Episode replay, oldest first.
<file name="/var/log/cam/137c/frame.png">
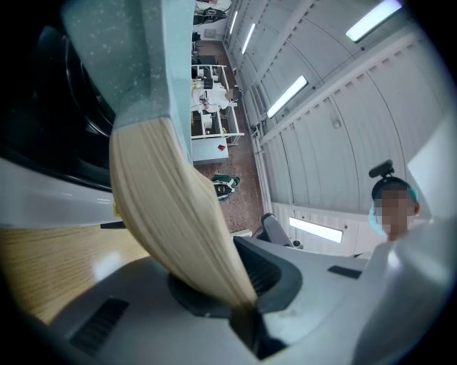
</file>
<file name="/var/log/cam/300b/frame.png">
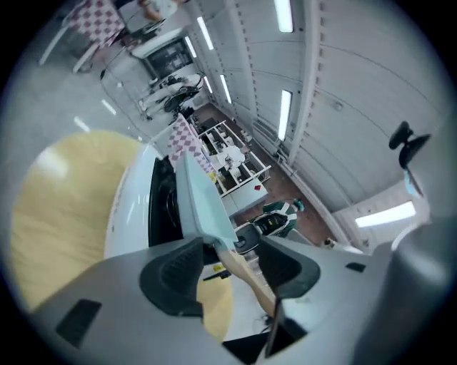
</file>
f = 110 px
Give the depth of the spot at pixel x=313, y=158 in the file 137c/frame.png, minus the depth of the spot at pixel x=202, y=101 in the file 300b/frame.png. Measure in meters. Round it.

-3.1 m

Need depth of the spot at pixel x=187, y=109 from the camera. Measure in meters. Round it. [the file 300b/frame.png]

4.6 m

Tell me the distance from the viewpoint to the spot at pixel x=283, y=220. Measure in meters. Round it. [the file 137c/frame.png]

2.8 m

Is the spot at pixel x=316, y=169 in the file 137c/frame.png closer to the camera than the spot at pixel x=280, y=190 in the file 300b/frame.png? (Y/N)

Y

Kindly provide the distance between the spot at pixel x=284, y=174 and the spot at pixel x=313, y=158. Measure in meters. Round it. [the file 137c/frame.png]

1.0 m

